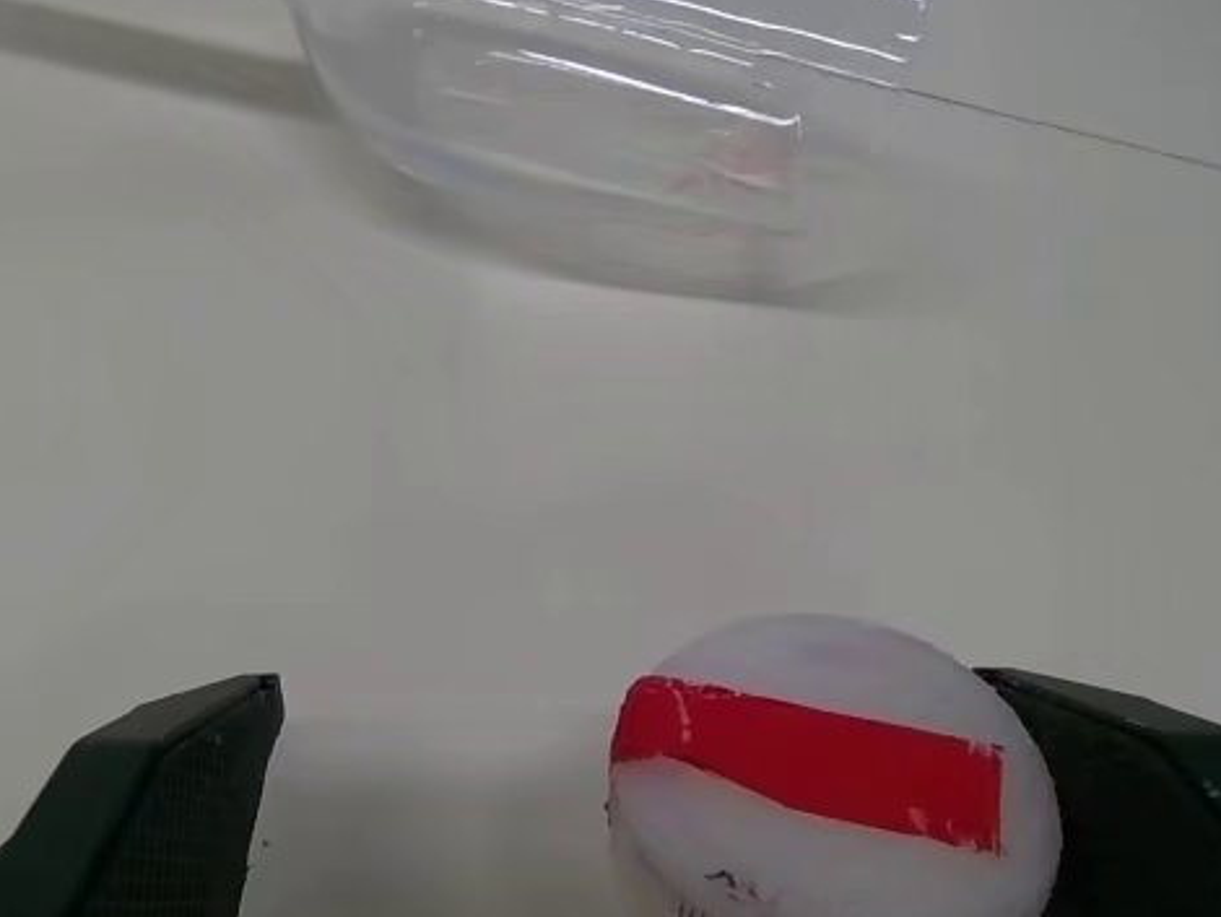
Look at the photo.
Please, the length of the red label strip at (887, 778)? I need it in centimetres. 3.0 centimetres.
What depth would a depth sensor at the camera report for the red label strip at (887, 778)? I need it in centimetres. 7.8 centimetres.
